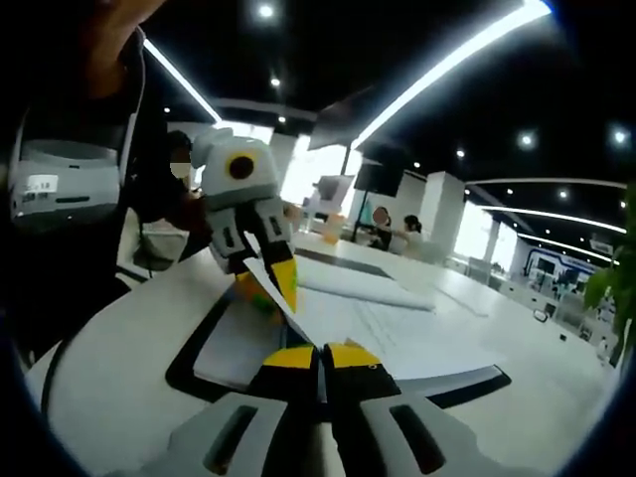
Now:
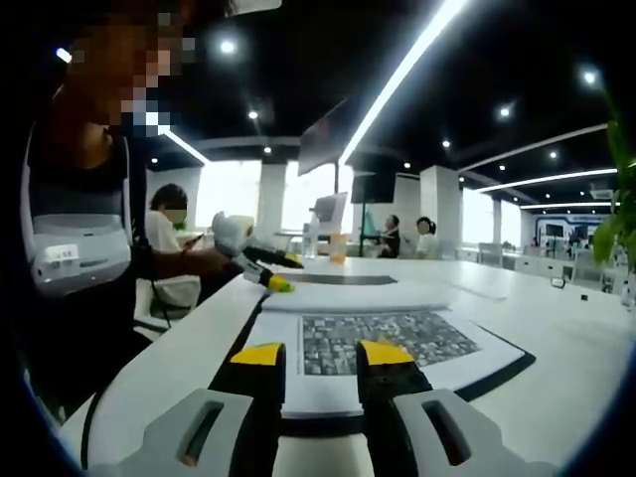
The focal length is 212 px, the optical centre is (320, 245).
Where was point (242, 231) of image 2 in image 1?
moved
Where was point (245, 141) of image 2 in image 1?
[262, 107]
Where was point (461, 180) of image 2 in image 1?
[466, 192]
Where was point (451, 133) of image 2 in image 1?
[467, 145]
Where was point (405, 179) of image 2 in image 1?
[412, 178]
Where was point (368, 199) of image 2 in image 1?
[371, 188]
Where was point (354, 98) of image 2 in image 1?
[379, 88]
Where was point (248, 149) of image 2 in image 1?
[263, 115]
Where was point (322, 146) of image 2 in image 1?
[337, 127]
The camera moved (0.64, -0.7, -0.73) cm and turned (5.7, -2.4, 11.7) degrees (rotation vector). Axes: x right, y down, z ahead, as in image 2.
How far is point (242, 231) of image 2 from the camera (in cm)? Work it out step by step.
Match in image 1: it moved, so can't triangulate
Depth by eye ~ 37.9 cm
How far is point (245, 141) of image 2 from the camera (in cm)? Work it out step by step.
Match in image 1: (262, 107)
Lens distortion: too large to triangulate
Depth by eye ~ 389.2 cm
